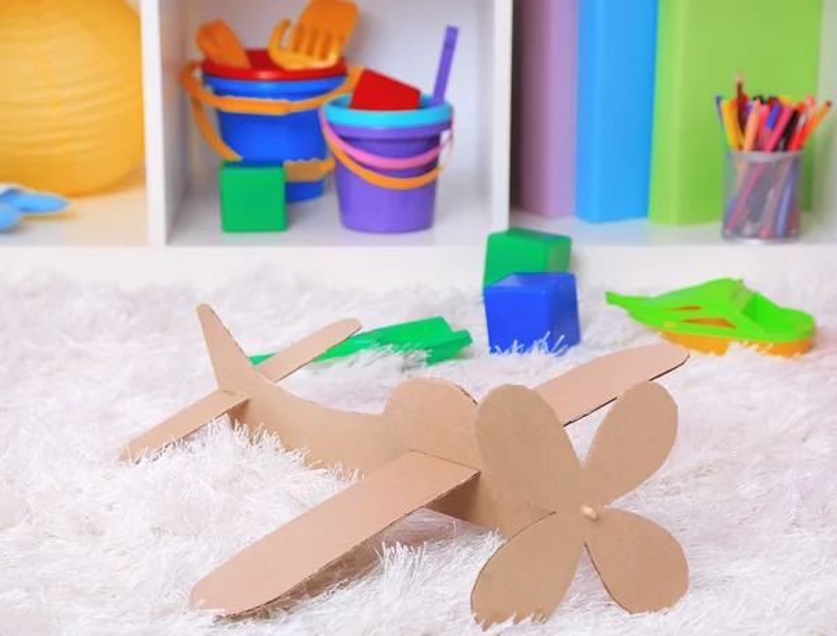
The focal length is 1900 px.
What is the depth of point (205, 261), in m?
1.852
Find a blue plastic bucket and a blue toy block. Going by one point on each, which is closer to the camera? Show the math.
Blue plastic bucket: pixel (276, 127), depth ≈ 206.9 cm
Blue toy block: pixel (533, 313), depth ≈ 166.3 cm
Comparison: 166.3 < 206.9
Closer: blue toy block
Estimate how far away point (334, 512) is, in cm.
126.8
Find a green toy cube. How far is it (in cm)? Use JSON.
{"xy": [525, 254], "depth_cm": 177.4}
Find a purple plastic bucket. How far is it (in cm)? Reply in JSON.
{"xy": [388, 145], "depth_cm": 187.8}
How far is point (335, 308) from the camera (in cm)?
177.6
